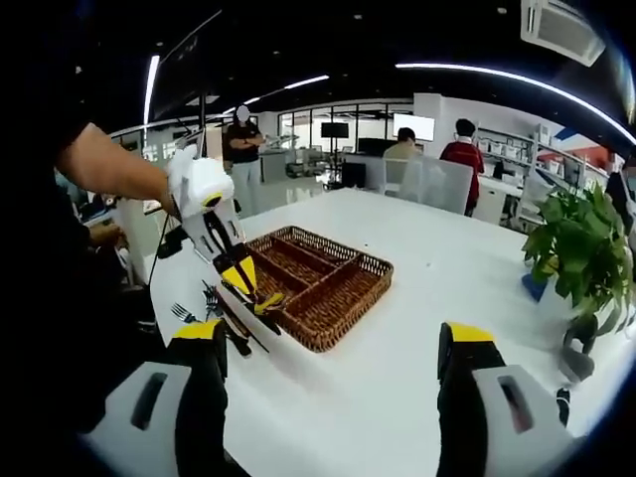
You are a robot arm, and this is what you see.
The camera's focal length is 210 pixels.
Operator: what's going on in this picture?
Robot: someone is using a hand-held gripper with yellow tips near a brown woven basket and some cutlery on a white table, in an office with people in the background.
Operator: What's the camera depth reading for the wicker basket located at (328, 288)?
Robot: Depth: 43.2 centimeters.
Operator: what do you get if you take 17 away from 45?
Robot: 28
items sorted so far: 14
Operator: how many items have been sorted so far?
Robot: 14 items
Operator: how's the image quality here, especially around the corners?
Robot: a bit soft, with dark corners
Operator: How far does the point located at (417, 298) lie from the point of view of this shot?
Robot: I'd say 42.1 centimeters.
